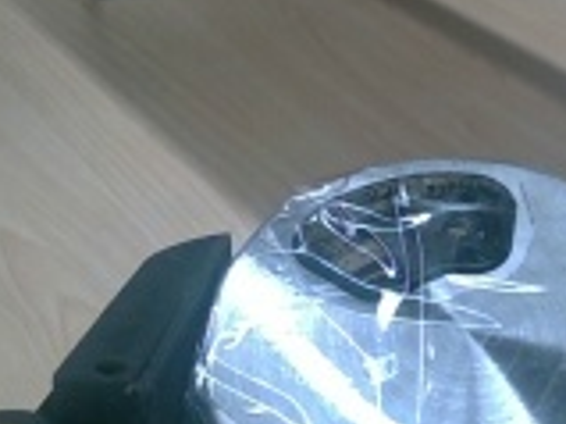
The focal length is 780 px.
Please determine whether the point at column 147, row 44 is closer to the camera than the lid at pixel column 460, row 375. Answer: no
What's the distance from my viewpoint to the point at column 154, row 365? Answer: Looking through the camera, the point at column 154, row 365 is about 77 mm away.
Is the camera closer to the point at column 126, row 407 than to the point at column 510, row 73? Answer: yes
